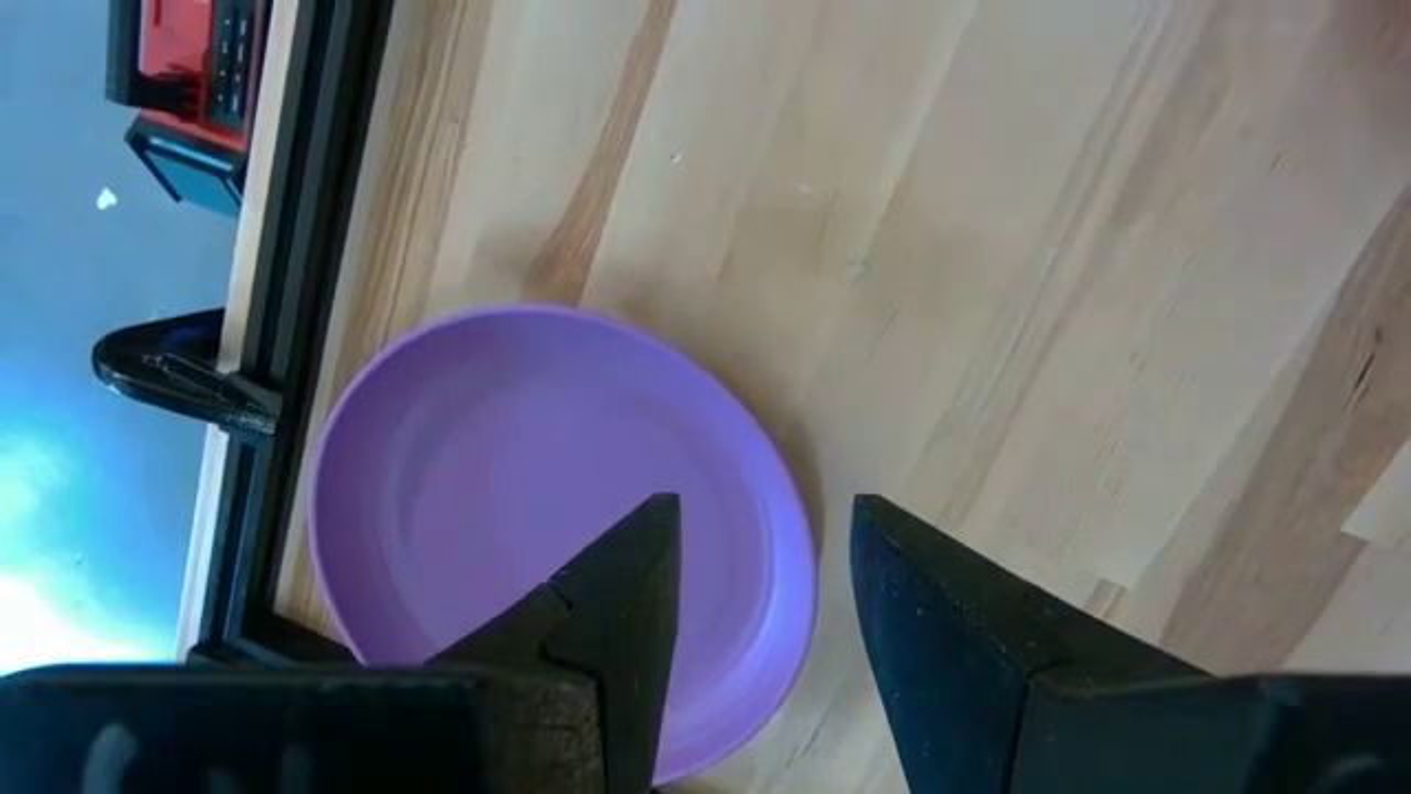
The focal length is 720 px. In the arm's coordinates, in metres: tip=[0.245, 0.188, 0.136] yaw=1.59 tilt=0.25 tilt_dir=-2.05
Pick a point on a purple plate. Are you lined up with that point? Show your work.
Purple plate: pixel (530, 508)
Spot straight below the gripper: (834, 362)
Gap right in the picture ≈ -0.119 m
Gap up in the picture ≈ -0.063 m
Picture right, in the arm's axes = (cos(yaw), sin(yaw)) = (cos(1.59), sin(1.59)) = (-0.019, 1.000)
Picture up, in the arm's axes = (-sin(yaw), cos(yaw)) = (-1.000, -0.019)
Move = gap right * picture right + gap up * picture up = -0.119 * (-0.019, 1.000) + (-0.063) * (-1.000, -0.019) = (0.065, -0.118) m
Goal = tip + move = (0.245, 0.188) + (0.065, -0.118) = (0.310, 0.070) m
Distance to move = sqrt(0.065^2 + (-0.118)^2) = 0.135 m
Lined up (within 0.02 m)? 0.135 >= 0.02, so no
